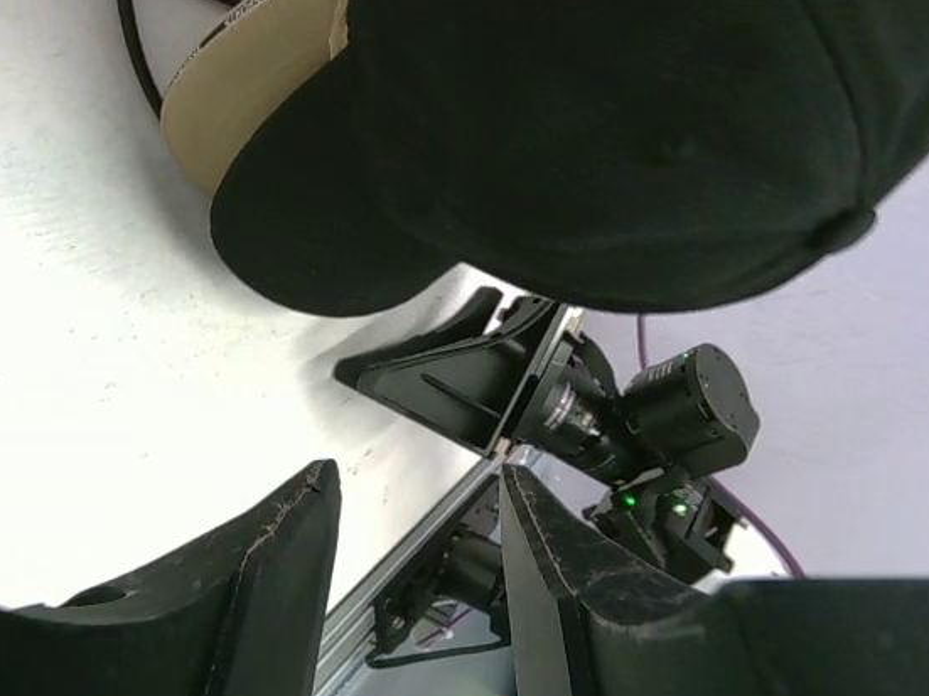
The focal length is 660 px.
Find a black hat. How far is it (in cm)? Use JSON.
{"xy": [644, 152], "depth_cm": 14.4}
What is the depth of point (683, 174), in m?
0.146
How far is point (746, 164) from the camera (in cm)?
14.3
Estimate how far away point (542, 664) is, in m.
0.093
